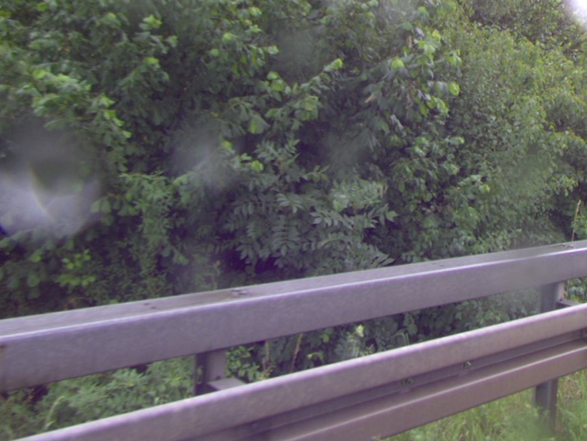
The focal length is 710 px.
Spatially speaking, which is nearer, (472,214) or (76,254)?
(76,254)

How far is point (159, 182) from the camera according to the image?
448cm

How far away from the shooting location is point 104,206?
176 inches

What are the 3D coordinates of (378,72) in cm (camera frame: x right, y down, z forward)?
(62, -104, 509)

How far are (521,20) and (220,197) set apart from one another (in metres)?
5.70

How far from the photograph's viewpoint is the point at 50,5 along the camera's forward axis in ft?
13.5

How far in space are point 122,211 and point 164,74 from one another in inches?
48.5

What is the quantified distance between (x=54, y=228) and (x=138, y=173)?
92 cm

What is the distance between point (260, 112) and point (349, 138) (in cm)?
74

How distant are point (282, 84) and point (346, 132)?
2.46ft

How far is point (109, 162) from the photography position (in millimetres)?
5213

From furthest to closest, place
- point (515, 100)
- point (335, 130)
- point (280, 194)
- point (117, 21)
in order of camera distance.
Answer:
1. point (515, 100)
2. point (335, 130)
3. point (280, 194)
4. point (117, 21)

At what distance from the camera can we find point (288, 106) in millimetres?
4648

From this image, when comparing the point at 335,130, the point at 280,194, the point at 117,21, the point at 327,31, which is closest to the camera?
the point at 117,21

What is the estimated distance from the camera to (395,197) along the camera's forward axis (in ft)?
17.7

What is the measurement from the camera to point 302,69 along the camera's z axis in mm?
5354

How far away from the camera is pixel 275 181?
5124 millimetres

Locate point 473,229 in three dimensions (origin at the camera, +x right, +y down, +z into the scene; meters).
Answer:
(1.41, 0.07, 5.47)

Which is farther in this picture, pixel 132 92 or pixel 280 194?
pixel 280 194

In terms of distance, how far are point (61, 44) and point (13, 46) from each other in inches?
16.2

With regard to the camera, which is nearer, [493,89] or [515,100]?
[493,89]

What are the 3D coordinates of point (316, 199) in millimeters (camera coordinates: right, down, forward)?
(156, -134, 4699)

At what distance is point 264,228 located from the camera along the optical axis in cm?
462
